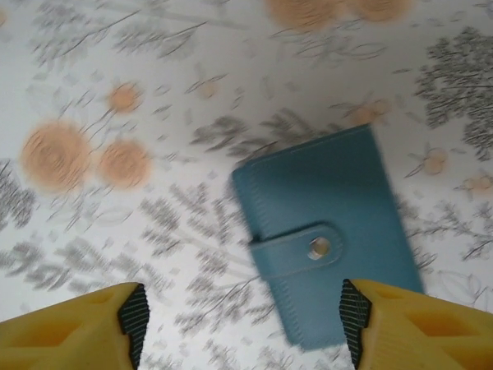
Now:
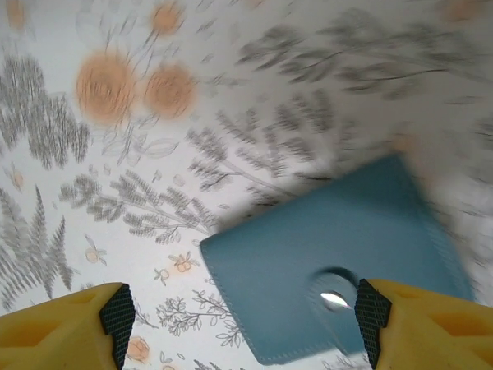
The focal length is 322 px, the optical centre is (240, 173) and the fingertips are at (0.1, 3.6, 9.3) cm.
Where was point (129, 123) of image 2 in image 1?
[81, 191]
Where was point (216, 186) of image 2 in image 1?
[167, 252]
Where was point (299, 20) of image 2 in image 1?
[244, 113]
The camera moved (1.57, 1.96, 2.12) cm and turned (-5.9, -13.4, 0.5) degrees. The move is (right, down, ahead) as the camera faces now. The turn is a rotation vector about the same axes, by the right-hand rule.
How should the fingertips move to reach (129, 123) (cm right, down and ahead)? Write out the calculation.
Match in image 1: (81, 191)
Lens distortion: small
With the camera's turn undone = (81, 191) rotated by (5.9, 13.4, -0.5) degrees = (166, 159)
Disparity in x = 166 - 129 = 37 px
Pixels from centre = 166 - 240 = -74 px
Depth = (focal length * move right - pixels from centre * move ahead) / disparity = (322 * 1.57 - (-74) * 2.12) / 37 = (505.54 - (-156.88)) / 37 = 662.42 / 37 = 17.9 cm
Right of the camera = (x - centre x) * depth / focal length = (129 - 240) * 17.9 / 322 = -6.2 cm
Down from the camera = (y - centre y) * depth / focal length = (123 - 173) * 17.9 / 322 = -2.8 cm
From the fingertips = (right, down, depth) - fingertips = (-6.2, -2.8, 17.9) - (0.1, 3.6, 9.3) = (-6.3, -6.4, 8.6) cm
Is that point where the fingertips would close? no
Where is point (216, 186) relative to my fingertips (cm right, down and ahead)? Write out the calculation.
Match in image 1: (167, 252)
Lens distortion: small
With the camera's turn undone = (167, 252) rotated by (5.9, 13.4, -0.5) degrees = (245, 216)
Disparity in y = 216 - 186 = 30 px
Pixels from centre = 216 - 173 = 43 px
Depth = (focal length * move down - pixels from centre * move ahead) / disparity = (322 * 1.96 - 43 * 2.12) / 30 = (631.12 - 91.16) / 30 = 539.96 / 30 = 18.0 cm
Right of the camera = (x - centre x) * depth / focal length = (216 - 240) * 18.0 / 322 = -1.3 cm
Down from the camera = (y - centre y) * depth / focal length = (186 - 173) * 18.0 / 322 = 0.7 cm
From the fingertips = (right, down, depth) - fingertips = (-1.3, 0.7, 18.0) - (0.1, 3.6, 9.3) = (-1.4, -2.9, 8.7) cm
Is that point where the fingertips would close? no
